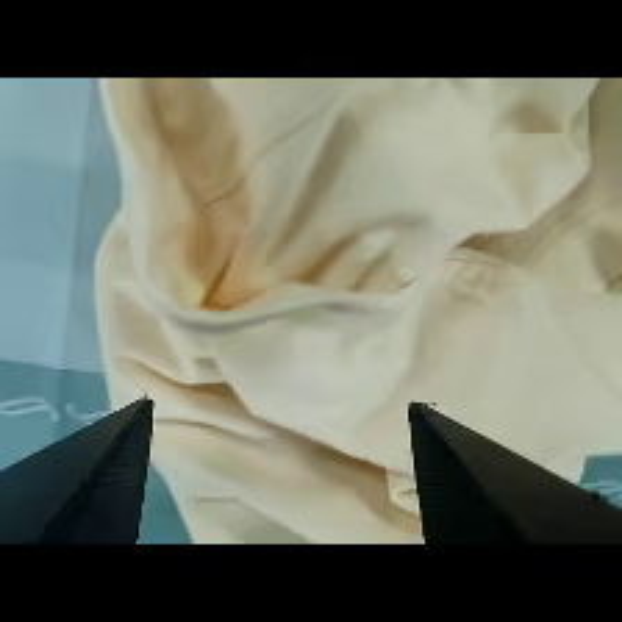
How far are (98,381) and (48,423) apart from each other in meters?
0.030

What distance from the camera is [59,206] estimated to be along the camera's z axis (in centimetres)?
24.8

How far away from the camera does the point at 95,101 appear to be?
0.763 feet

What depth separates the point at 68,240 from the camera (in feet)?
0.827

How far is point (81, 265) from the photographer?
25.5 centimetres

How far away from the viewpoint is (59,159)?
0.242m

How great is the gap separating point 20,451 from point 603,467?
25.0 centimetres

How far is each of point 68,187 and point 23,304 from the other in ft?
0.168

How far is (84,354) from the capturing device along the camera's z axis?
0.268 m

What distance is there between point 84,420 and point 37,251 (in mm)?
73

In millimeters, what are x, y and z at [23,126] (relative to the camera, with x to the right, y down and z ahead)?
(-96, -70, 239)

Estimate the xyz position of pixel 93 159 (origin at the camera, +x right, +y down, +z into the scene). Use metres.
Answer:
(-0.071, -0.059, 0.241)

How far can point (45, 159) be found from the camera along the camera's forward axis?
243mm

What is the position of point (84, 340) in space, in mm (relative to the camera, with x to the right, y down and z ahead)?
(-82, 7, 266)

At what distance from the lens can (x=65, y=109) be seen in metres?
0.236

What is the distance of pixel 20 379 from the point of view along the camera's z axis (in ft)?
0.895
